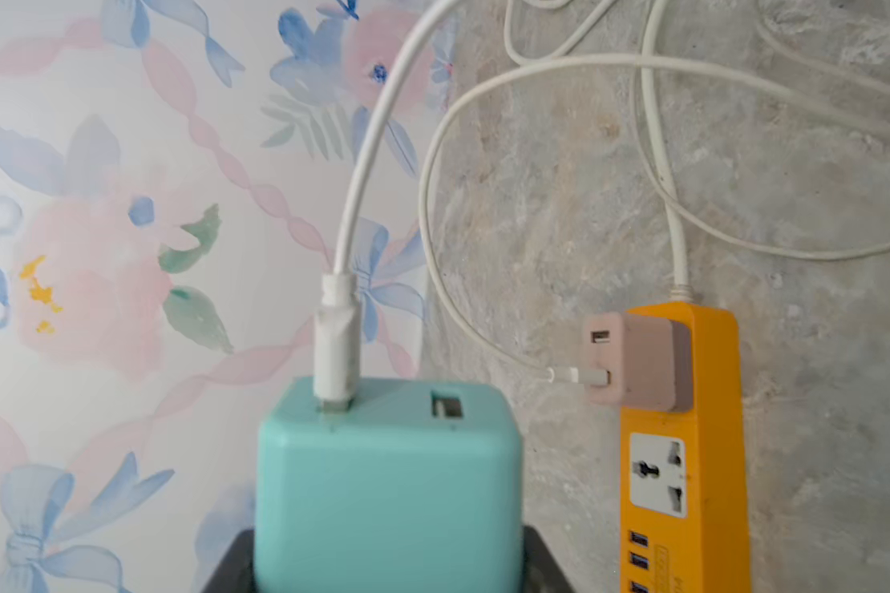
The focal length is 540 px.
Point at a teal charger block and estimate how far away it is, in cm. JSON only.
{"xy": [390, 484], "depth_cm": 8.1}
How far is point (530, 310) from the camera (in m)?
0.445
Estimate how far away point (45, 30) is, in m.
0.567
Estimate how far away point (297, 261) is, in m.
0.630
